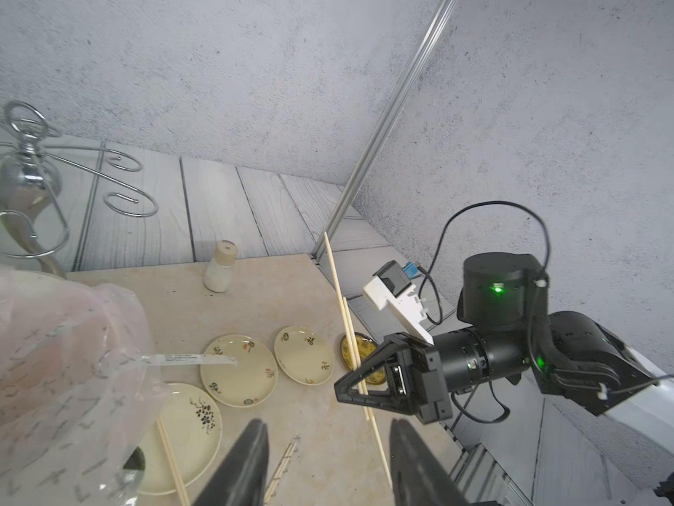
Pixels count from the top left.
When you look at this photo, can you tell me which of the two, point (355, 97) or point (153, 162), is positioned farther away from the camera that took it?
point (355, 97)
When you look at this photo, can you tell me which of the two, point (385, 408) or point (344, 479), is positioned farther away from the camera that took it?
point (344, 479)
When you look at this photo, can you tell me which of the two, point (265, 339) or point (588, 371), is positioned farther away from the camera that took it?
point (265, 339)
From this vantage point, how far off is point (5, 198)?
27.8 cm
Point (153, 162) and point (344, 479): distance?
65.1 cm
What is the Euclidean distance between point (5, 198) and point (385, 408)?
44.3 cm
